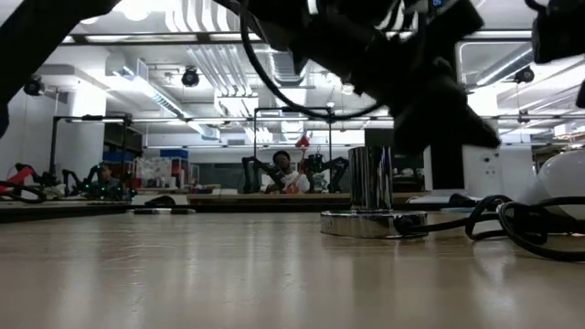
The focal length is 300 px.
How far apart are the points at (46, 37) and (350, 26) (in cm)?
36.7
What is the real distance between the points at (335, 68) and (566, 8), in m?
0.224
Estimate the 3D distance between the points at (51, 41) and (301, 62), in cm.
32.4
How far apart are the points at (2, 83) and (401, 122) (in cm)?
46.4
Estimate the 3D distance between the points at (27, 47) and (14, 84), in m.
0.055
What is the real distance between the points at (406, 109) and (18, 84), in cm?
46.5
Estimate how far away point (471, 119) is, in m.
0.272
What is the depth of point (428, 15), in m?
0.297
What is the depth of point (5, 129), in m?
0.390
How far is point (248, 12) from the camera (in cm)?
29.9
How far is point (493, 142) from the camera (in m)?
0.283
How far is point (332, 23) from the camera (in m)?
0.275
